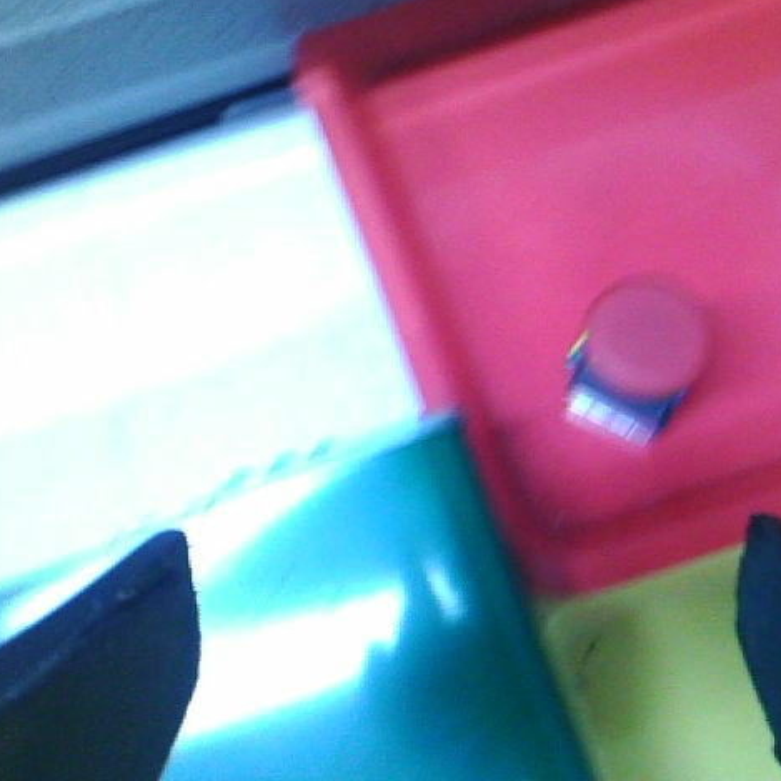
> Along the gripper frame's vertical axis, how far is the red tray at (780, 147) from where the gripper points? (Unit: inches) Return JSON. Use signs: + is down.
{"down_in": -1.4}
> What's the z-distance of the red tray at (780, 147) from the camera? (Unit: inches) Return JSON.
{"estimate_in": 13.2}
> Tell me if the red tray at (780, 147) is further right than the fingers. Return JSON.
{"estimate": true}
